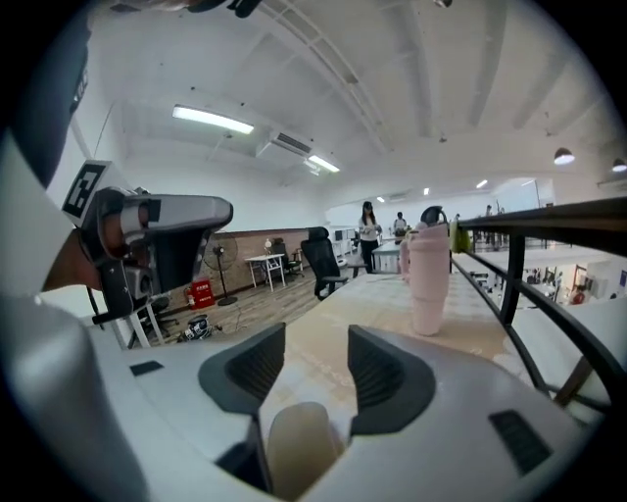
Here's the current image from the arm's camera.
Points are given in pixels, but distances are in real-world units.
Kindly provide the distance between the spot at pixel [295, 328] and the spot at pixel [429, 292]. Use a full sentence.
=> The estimated distance from the spot at pixel [429, 292] to the spot at pixel [295, 328] is 38.6 cm.
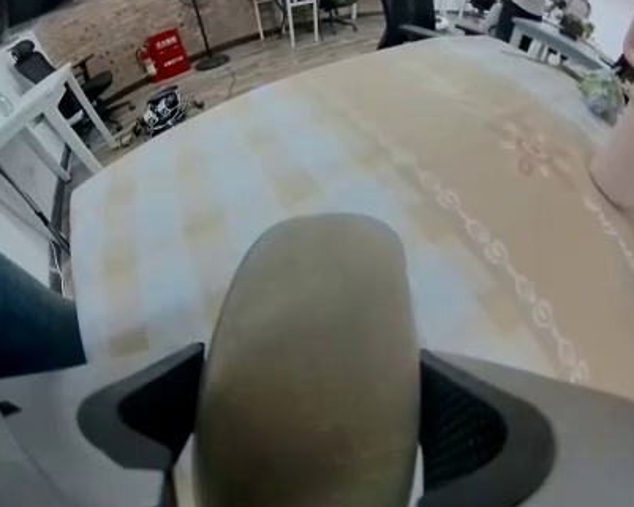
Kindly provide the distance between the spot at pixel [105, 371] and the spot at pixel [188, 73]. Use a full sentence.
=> The estimated distance from the spot at pixel [188, 73] to the spot at pixel [105, 371] is 323.1 cm.
